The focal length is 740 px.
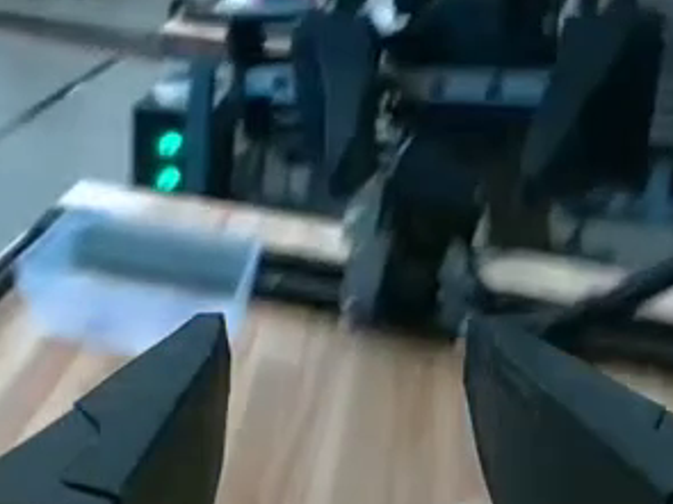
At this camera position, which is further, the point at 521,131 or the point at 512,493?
the point at 521,131

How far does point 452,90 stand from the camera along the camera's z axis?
0.270m

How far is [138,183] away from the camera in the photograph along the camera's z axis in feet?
7.573

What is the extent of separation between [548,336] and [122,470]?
669 millimetres

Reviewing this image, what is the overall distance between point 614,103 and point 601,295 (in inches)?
18.65

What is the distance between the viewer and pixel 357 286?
70.4 cm

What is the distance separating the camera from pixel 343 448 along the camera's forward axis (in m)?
0.552

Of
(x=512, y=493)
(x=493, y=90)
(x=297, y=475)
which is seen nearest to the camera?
(x=512, y=493)

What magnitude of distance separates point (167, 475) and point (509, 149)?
25.0 centimetres

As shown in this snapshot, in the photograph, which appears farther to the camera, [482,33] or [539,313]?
[539,313]

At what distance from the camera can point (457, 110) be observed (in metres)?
0.275

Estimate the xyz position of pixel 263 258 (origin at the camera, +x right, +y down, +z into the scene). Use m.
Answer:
(-0.075, 0.006, 0.744)

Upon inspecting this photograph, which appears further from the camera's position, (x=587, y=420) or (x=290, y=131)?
(x=290, y=131)

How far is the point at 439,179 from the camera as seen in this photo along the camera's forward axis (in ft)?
2.054

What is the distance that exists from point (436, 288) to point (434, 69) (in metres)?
0.436

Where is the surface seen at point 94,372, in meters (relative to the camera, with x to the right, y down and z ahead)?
(-0.194, 0.097, 0.584)

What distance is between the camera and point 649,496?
0.066 m

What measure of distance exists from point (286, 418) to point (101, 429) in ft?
1.695

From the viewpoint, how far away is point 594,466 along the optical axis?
0.243ft

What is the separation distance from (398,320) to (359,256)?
0.279 ft

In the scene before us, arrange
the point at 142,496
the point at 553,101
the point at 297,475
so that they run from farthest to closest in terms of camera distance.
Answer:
the point at 297,475 → the point at 553,101 → the point at 142,496

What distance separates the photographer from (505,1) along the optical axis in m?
0.266

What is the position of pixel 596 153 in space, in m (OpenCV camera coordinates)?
(0.083, -0.031, 0.240)
